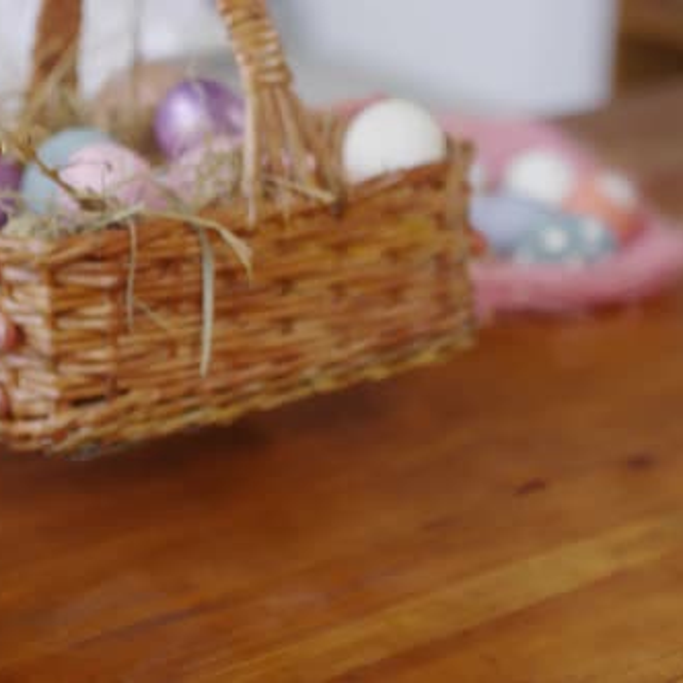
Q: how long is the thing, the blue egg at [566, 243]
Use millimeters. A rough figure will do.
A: 56 mm.
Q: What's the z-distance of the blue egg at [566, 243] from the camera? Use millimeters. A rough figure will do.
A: 1278 mm.
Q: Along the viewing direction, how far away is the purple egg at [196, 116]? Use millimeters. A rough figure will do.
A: 1146 mm.
